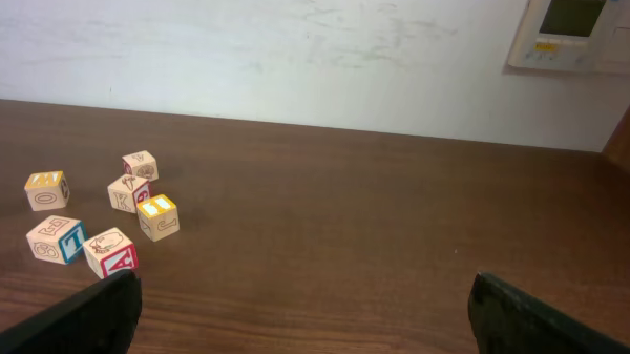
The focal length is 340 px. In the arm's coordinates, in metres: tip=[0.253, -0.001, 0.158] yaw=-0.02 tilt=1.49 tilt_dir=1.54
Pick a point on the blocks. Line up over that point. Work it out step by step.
Blocks: pixel (112, 253)
Spot straight below the gripper: below the image
Error right in the image ≈ -0.154 m
Error up in the image ≈ 0.149 m
Image right, in the arm's axes = (cos(yaw), sin(yaw)) = (cos(-0.02), sin(-0.02)) = (1.000, -0.020)
Image up, in the arm's axes = (-sin(yaw), cos(yaw)) = (0.020, 1.000)
Move = error right × image right + error up × image up = -0.154 × (1.000, -0.020) + 0.149 × (0.020, 1.000) = (-0.151, 0.152) m
New position = tip + move = (0.253, -0.001) + (-0.151, 0.152) = (0.102, 0.151) m
Length of the move = √((-0.151)² + 0.152²) = 0.214 m
Lined up already (within 0.02 m)? 0.214 ≥ 0.02, so no
